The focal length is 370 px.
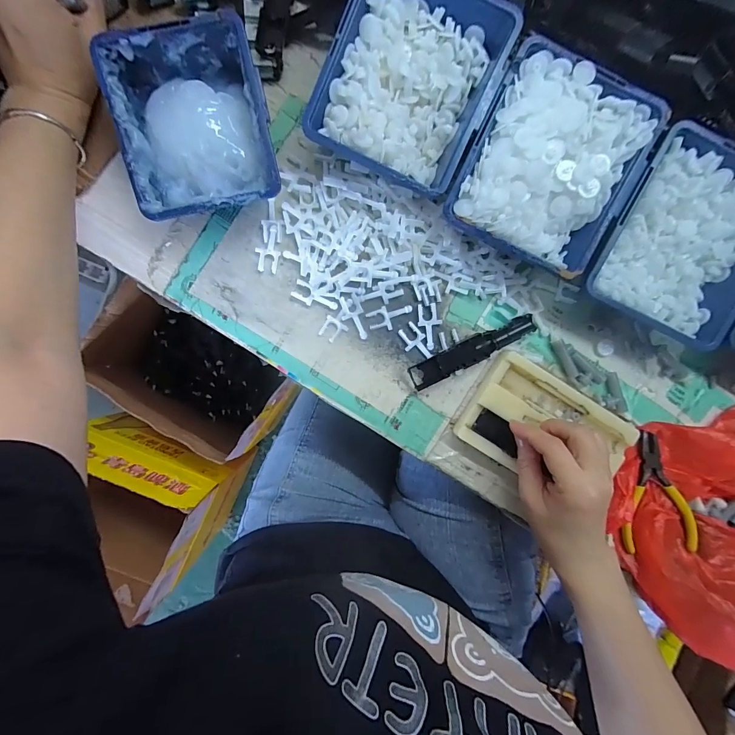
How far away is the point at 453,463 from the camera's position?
34.0 cm

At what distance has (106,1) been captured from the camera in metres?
0.29

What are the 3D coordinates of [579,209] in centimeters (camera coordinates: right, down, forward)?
(16.8, -12.5, 28.9)

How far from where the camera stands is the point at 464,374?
0.34 metres

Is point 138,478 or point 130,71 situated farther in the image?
point 138,478

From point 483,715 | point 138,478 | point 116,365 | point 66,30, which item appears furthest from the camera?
point 116,365

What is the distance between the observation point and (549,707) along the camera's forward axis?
0.23m

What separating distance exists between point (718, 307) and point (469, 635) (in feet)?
1.07

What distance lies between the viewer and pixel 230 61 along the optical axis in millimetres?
285

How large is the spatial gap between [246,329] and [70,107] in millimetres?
215

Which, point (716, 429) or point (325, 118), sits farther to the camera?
point (716, 429)

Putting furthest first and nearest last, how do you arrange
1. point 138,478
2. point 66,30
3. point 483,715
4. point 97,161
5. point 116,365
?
point 116,365 → point 138,478 → point 97,161 → point 66,30 → point 483,715

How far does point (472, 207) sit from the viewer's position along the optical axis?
283 millimetres

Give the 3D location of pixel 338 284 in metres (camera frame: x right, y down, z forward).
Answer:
(-0.026, -0.073, 0.323)

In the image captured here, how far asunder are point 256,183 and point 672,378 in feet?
1.36

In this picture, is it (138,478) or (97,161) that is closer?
(97,161)

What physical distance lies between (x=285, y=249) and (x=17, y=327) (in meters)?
0.19

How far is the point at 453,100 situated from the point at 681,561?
1.475 ft

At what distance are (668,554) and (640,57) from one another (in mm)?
401

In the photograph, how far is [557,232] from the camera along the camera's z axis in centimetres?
30.5

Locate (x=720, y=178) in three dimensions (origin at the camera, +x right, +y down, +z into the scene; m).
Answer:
(0.269, -0.144, 0.278)

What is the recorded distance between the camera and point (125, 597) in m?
0.64

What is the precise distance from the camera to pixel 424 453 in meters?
0.34
